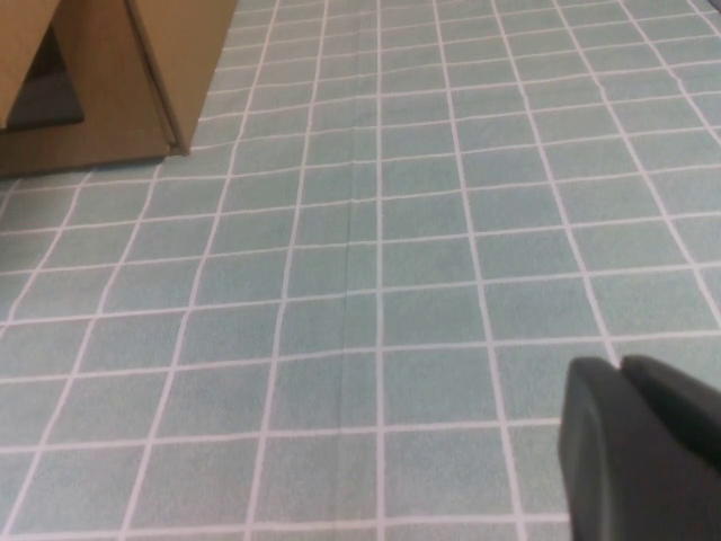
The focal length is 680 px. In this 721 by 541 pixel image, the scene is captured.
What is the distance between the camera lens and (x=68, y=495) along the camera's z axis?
273 mm

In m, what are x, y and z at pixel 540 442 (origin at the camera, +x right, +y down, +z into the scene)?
(0.073, 0.061, 0.264)

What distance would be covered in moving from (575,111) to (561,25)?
0.460 feet

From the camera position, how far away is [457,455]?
0.26m

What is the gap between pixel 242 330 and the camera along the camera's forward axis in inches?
13.04

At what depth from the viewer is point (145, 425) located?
29.5 cm

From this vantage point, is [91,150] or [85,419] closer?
[85,419]

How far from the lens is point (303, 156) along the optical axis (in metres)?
0.45

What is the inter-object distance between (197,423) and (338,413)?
0.06 meters

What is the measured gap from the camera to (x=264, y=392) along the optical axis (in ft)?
0.98

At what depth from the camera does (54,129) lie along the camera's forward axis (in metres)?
0.45

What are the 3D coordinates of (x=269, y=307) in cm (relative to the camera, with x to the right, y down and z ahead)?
(-4.1, 1.1, 34.2)

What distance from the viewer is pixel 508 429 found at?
270 millimetres

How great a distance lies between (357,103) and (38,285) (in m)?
0.25

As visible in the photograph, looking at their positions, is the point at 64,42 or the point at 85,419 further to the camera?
the point at 64,42

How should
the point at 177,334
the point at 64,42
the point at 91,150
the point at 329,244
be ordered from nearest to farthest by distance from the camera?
the point at 177,334 < the point at 329,244 < the point at 64,42 < the point at 91,150

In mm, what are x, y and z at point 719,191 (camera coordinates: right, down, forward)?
(196, -50, 365)

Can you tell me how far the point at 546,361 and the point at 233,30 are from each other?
465 mm

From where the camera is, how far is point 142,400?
306 mm

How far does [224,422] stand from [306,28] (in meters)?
0.43

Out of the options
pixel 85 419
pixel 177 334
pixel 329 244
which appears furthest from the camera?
pixel 329 244

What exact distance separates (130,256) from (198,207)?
0.05 metres

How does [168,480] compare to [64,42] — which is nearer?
[168,480]
